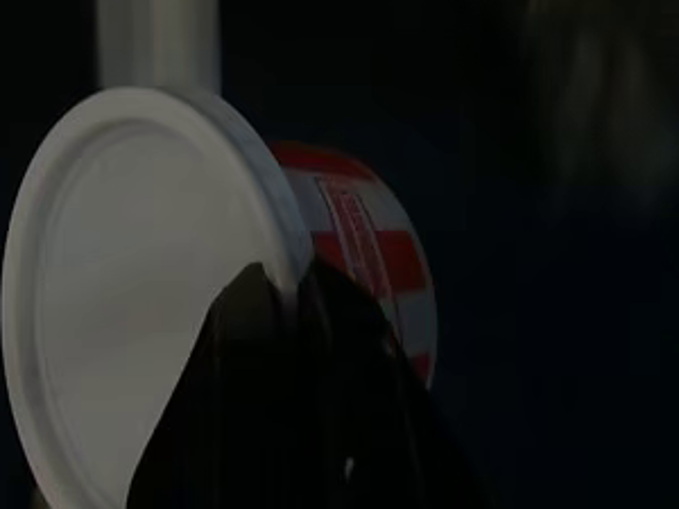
Operator: Given point column 211, row 392 and the white lid at column 125, row 322, return the one closer to the camera.
A) point column 211, row 392
B) the white lid at column 125, row 322
Robot: A
Operator: Next: point column 349, row 460 or the red-and-white striped cup at column 374, row 252, which is closer to the camera?
A) point column 349, row 460
B) the red-and-white striped cup at column 374, row 252
Robot: A
Operator: Less than 290 millimeters from the camera: is that where point column 30, row 410 is?
A) Yes
B) No
Robot: A
Operator: Tell me the distance from the viewpoint to point column 82, row 231.
A) 32 millimeters
B) 288 millimeters
C) 139 millimeters
D) 67 millimeters
Robot: C
Operator: Tell me how far it is between the white lid at column 125, row 322 and the red-and-white striped cup at column 374, row 252.
A) 22 millimeters
B) 38 millimeters
C) 13 millimeters
D) 67 millimeters
Robot: B
Operator: Camera-to-point column 222, row 225 range?
A) 118 millimeters
B) 492 millimeters
C) 241 millimeters
D) 58 millimeters
Robot: A
